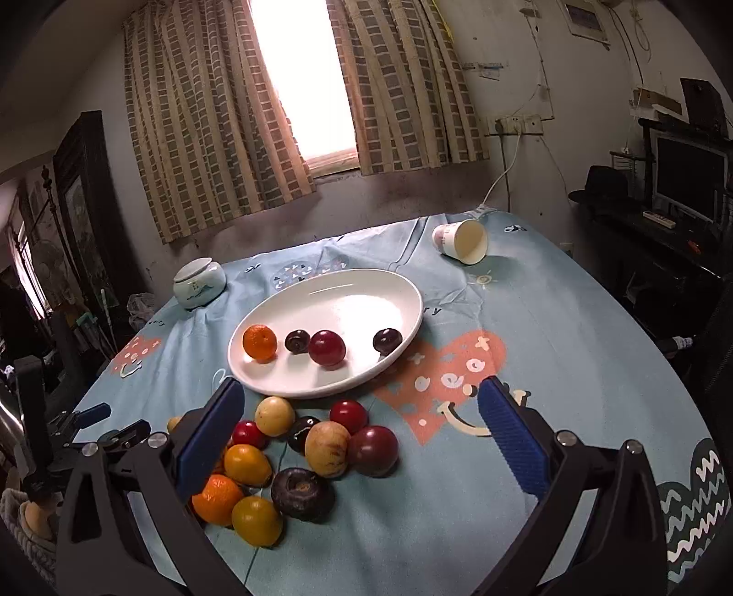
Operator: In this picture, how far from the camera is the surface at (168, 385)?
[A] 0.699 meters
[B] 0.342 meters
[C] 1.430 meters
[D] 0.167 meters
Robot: B
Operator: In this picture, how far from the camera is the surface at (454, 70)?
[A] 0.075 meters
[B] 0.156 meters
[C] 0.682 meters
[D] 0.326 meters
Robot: C
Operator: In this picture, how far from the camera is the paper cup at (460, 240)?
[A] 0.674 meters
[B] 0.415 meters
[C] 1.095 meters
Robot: B
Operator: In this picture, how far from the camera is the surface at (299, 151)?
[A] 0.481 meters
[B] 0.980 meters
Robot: B
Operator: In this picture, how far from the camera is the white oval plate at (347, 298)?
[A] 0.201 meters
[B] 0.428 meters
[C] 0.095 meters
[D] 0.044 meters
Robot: B
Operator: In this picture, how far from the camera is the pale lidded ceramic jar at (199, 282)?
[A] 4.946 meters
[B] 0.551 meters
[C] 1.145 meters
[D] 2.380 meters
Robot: B
